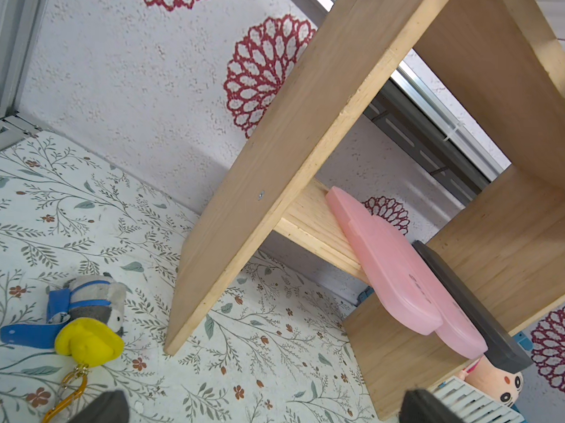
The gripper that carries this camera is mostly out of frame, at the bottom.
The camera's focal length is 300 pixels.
Please say if the small yellow-and-blue keychain toy is on the left or right of the tool.
=> left
Robot, how far forward along the tool axis is the small yellow-and-blue keychain toy from your fingertips? Give it in mm. Number only.
=> 151
